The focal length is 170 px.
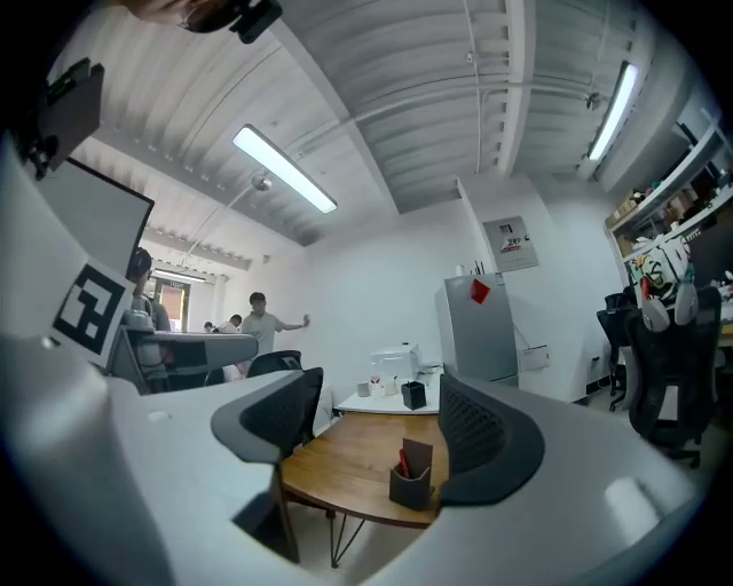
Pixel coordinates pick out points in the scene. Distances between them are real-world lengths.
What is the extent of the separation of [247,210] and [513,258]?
10.200ft

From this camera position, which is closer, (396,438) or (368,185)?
(396,438)

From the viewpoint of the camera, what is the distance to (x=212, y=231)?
7.314 ft

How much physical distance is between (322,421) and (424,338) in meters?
1.559

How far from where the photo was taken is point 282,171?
1.154 meters

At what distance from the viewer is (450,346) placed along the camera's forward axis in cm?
125.3

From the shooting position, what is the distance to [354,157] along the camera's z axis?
1.487m

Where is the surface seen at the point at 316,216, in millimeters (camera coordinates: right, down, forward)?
(-746, -1079, 2357)

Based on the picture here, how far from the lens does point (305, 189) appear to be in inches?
55.05

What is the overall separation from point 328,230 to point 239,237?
5.285ft

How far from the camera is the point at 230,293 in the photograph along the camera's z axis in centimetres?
374.9

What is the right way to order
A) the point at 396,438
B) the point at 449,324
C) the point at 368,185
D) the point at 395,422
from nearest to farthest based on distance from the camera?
the point at 396,438, the point at 395,422, the point at 449,324, the point at 368,185

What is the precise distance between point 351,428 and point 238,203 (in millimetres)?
2563

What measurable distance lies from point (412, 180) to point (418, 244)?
789mm

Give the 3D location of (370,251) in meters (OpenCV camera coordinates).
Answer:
(0.035, -0.524, 2.255)

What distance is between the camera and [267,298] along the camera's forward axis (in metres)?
3.010

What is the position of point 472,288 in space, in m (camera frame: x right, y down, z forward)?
(0.792, -0.013, 1.194)

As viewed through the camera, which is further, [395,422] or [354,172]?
[354,172]

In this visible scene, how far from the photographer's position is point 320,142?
1273mm

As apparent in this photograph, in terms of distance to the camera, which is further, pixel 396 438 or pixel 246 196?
pixel 246 196

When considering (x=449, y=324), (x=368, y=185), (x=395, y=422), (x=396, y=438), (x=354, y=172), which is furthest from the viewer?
(x=368, y=185)

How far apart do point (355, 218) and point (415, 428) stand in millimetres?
2506

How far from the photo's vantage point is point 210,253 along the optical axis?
2.722 meters
